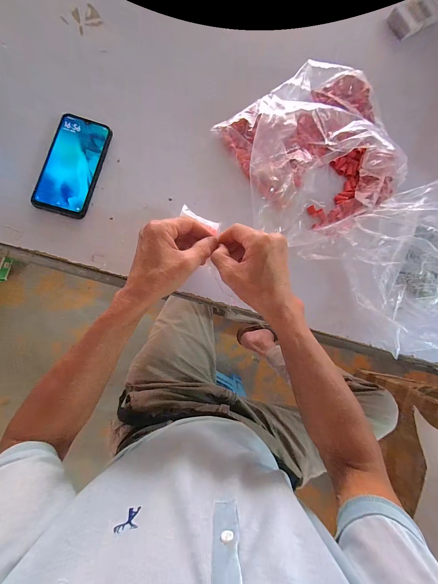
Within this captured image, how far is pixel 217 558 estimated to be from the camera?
184mm

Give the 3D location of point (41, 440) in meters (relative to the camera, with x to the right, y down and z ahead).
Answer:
(-0.204, 0.170, 0.277)

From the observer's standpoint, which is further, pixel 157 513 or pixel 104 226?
pixel 104 226

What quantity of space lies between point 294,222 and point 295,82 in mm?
243

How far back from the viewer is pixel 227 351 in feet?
3.623

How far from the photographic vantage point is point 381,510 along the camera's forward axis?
0.241 metres

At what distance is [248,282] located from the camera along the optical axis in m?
0.275

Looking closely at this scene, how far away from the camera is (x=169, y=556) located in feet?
0.617

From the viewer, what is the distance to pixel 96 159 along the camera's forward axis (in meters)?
0.381

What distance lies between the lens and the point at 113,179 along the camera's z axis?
0.386 metres

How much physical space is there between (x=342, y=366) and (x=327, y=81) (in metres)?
1.213

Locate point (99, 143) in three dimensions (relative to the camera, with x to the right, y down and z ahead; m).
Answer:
(-0.192, -0.238, 0.386)

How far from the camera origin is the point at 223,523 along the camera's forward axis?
0.218 m

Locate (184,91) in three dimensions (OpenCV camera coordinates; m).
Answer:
(-0.062, -0.360, 0.432)

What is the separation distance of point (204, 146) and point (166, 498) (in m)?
0.490

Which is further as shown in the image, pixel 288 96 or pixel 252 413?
pixel 252 413

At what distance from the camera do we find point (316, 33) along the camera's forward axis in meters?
0.654

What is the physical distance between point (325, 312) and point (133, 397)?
375mm

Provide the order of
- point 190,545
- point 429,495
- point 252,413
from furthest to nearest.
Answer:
point 429,495, point 252,413, point 190,545

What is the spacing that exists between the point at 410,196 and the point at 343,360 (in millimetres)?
1038

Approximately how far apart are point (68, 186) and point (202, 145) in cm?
22.6

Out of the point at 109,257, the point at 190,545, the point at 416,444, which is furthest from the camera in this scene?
the point at 416,444

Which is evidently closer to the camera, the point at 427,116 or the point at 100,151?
the point at 100,151
